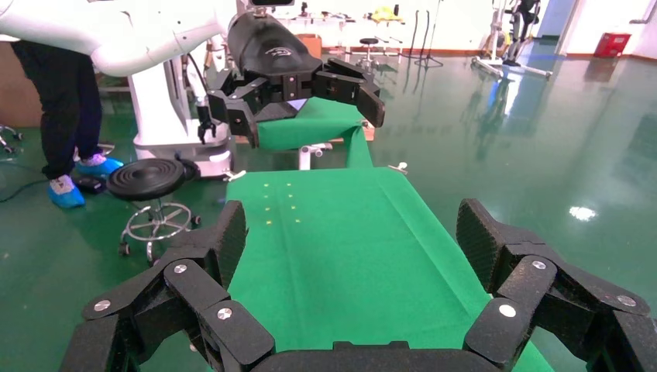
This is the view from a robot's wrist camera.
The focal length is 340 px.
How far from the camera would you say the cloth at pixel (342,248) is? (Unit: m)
0.8

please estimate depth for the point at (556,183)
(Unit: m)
2.2

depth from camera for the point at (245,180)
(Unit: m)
1.1

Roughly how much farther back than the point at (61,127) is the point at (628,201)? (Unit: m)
0.3

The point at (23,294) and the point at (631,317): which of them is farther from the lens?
point at (23,294)

